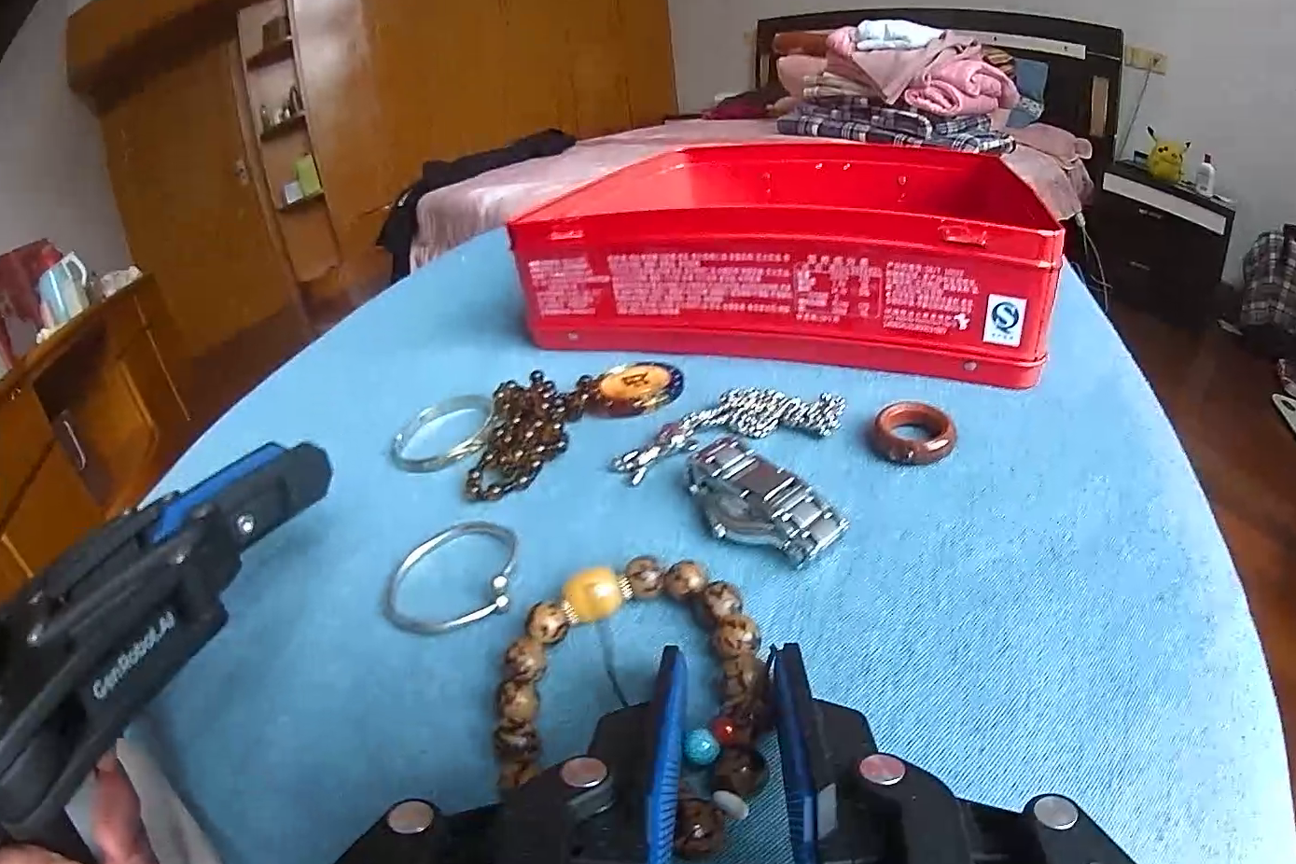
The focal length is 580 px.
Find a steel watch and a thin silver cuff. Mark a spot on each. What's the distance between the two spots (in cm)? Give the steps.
Steel watch: pixel (767, 501), depth ≈ 15.4 cm
Thin silver cuff: pixel (450, 576), depth ≈ 16.2 cm
Gap in the image plane ≈ 9.9 cm
Depth gap = 16.2 - 15.4 = 0.8 cm
Total distance = √(gap in the image plane² + depth gap²) = √(9.9² + 0.8²) = 9.9 cm
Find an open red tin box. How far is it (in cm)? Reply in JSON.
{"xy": [786, 300], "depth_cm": 21.8}
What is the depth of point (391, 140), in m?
2.172
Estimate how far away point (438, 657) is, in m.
0.139
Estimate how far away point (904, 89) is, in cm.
103.5
